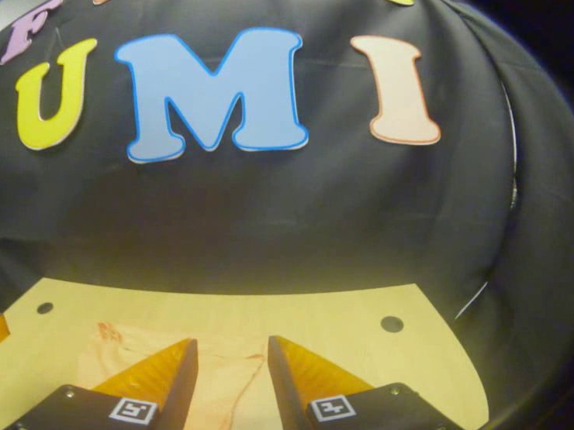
[request] how far away is the point at (385, 231) from the camera in this shot
In cm, please. A rough figure will do. Just the number.
[reply] 55
[request] Tell me how far into the scene the point at (310, 391) sits, measured from the camera. In cm, please. A rough figure will do. Just the number.
[reply] 8
[request] depth from camera for the point at (340, 349)
In cm, please. A rough figure will do. Just the number.
[reply] 40
[request] Give the depth of the point at (257, 398) relative to the camera. In cm, please. A rough figure will do. Just the number.
[reply] 28
[request] please estimate depth for the point at (368, 294)
In cm, please. A rough figure will do. Just the number.
[reply] 58
[request] Give me the direct distance from the point at (340, 349) to the point at (385, 231). In cm, please. A rough figure will do. Just the number.
[reply] 31
[request] What's the depth to the point at (147, 204)? In cm, please. A rough figure will do. Just the number.
[reply] 46
[request] distance from camera to the point at (178, 50)? In cm, please. A rough figure will do. Just the number.
[reply] 36
